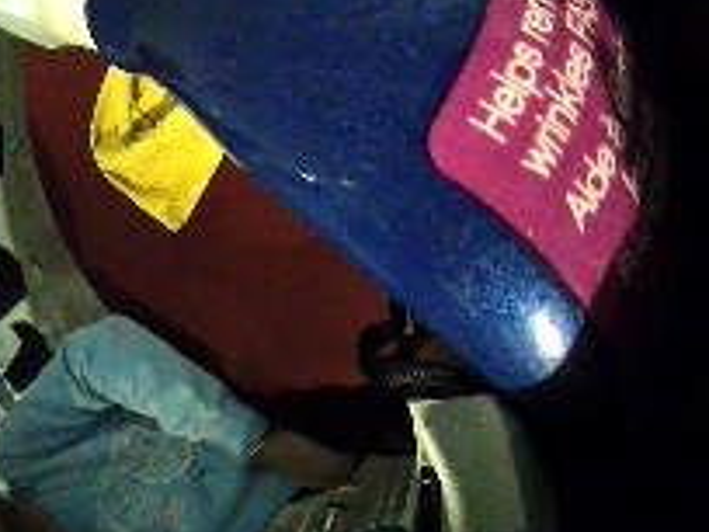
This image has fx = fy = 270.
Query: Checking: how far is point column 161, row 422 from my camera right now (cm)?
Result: 24.0 cm from the camera.
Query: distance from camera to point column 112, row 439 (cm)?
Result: Roughly 23.6 cm.
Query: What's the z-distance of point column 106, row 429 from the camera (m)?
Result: 0.235 m or so.
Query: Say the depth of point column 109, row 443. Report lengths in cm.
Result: Around 23.2 cm.
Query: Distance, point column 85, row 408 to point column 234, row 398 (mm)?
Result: My estimate is 210 mm.
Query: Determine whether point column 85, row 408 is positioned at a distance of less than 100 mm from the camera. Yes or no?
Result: No
